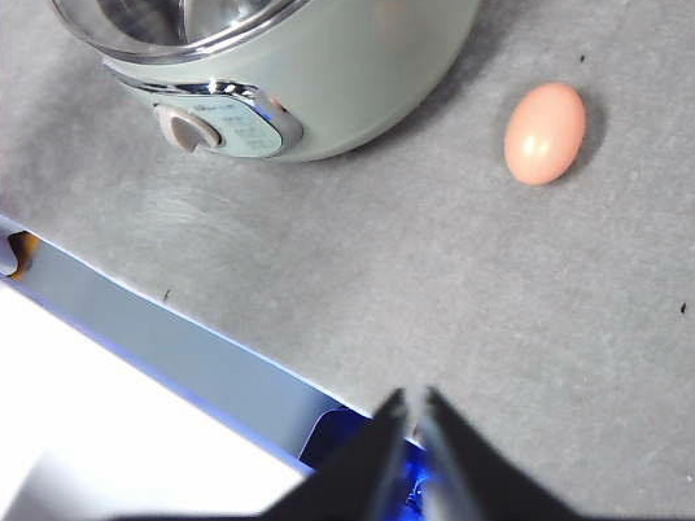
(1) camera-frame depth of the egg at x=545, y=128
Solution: 12.7 inches.
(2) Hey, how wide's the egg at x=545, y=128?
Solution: 1.6 inches.
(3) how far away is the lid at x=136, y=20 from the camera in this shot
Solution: 14.4 inches.
